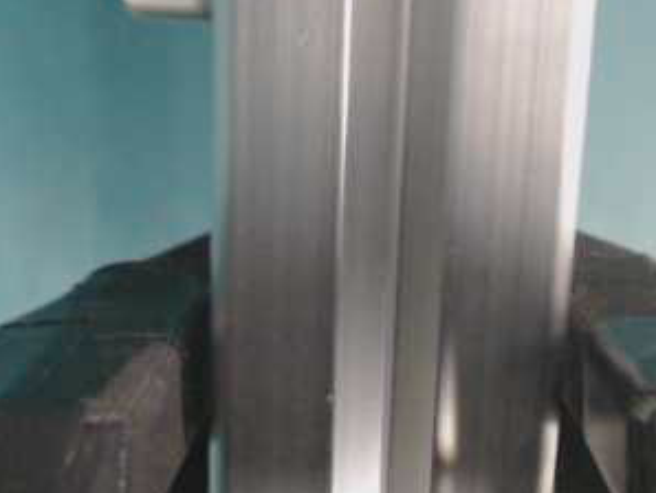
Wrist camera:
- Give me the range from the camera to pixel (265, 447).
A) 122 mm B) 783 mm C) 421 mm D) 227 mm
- A
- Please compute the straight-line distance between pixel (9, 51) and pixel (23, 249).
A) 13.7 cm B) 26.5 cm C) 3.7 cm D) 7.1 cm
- C
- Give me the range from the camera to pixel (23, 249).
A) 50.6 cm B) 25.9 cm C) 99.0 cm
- B
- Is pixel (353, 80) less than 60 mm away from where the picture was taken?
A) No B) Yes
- A
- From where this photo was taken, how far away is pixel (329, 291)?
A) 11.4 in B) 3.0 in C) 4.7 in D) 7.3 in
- C
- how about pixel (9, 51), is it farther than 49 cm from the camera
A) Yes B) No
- B
